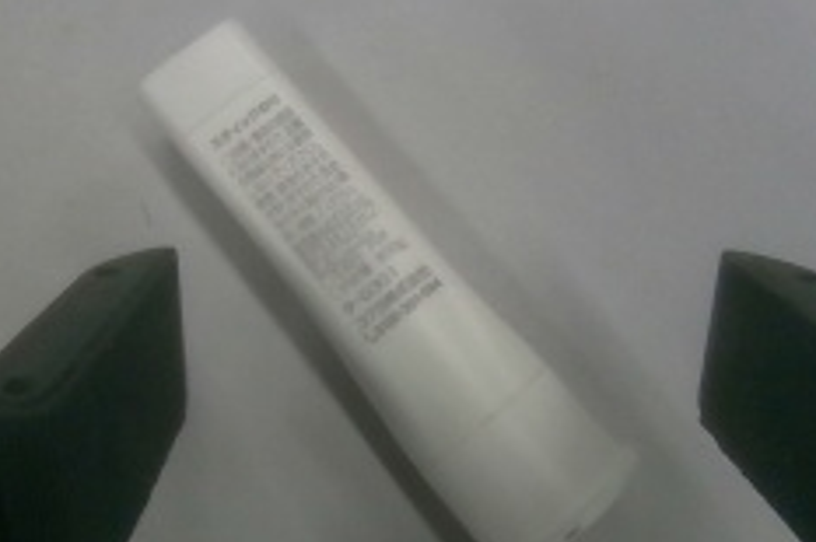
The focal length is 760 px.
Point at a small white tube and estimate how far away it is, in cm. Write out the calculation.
Location: (527, 470)
Endpoints: (209, 31), (576, 534)
Size in the image = √((576 − 209)² + (534 − 31)²) = 623 px
Actual size ≈ 8.8 cm
Distance = focal length × actual size ÷ size in the image = 760 × 8.8 ÷ 623 = 10.7 cm
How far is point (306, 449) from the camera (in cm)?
12.3
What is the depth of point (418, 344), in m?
0.103
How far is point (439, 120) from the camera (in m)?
0.134
